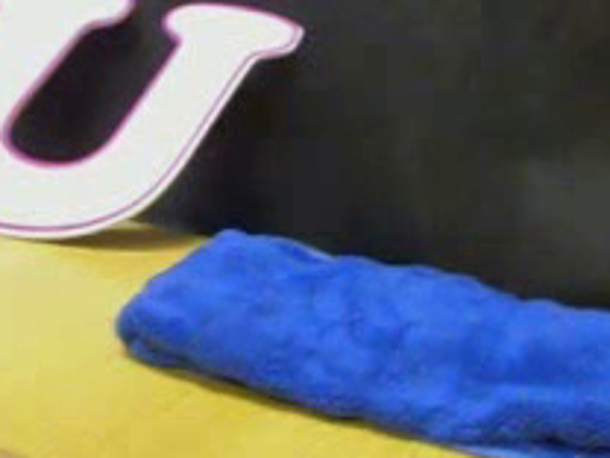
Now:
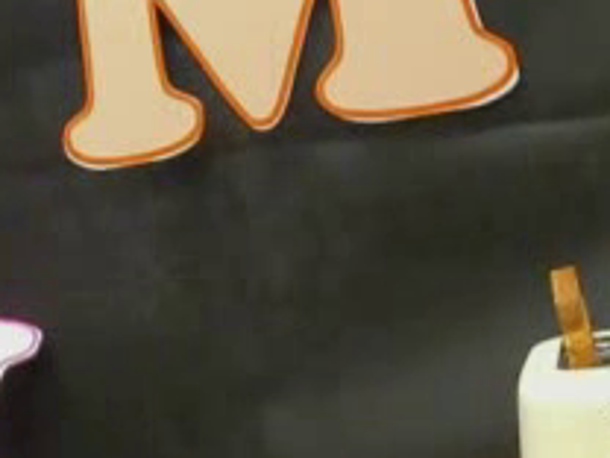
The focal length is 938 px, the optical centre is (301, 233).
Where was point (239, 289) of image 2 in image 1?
[550, 37]
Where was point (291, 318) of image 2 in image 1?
[598, 81]
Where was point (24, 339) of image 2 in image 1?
[282, 35]
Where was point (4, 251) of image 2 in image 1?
out of view
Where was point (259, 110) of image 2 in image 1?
out of view
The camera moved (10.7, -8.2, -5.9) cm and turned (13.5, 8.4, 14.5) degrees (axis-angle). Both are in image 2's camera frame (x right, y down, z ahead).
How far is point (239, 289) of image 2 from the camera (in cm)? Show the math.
Same point in image 1: (550, 37)
Lens distortion: too large to triangulate
Estimated depth ≈ 75.4 cm
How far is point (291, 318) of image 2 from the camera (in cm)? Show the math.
Same point in image 1: (598, 81)
Lens distortion: too large to triangulate
Estimated depth ≈ 74.4 cm
